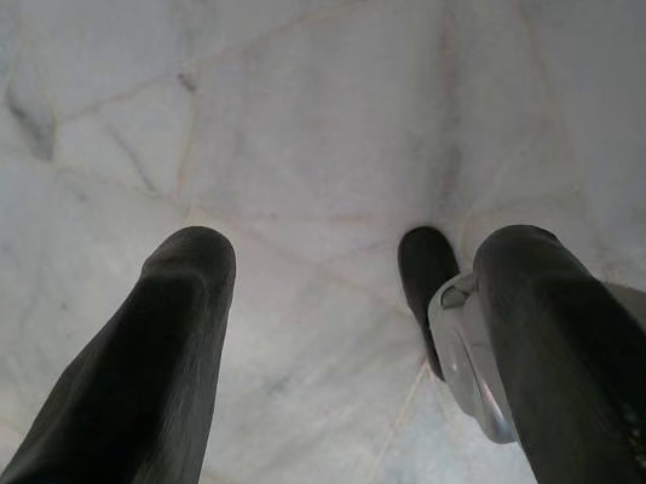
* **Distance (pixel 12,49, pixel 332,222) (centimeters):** 50.4
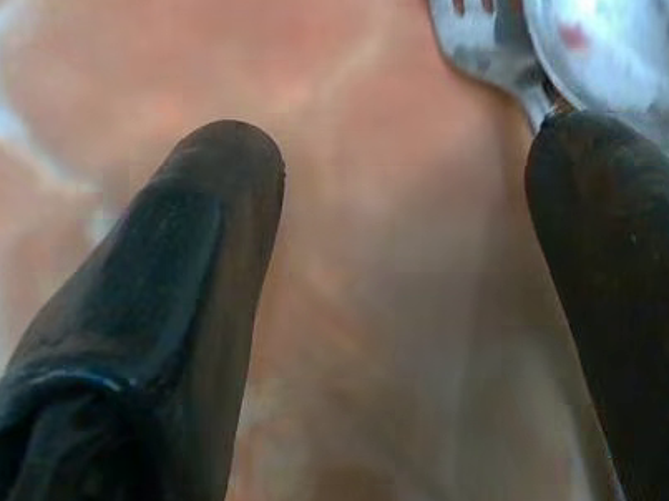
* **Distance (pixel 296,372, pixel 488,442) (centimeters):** 3.0
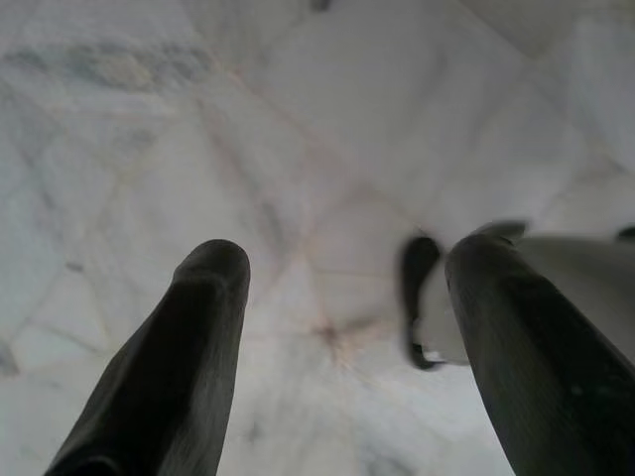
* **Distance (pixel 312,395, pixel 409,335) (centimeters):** 18.1
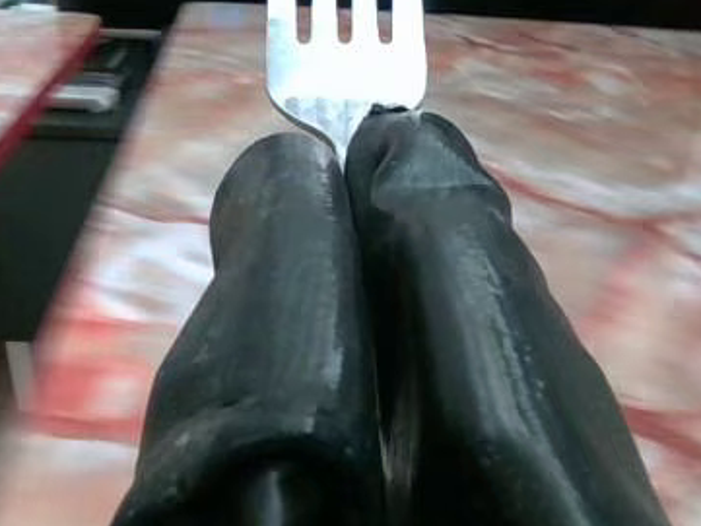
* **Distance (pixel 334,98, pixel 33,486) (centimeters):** 18.6
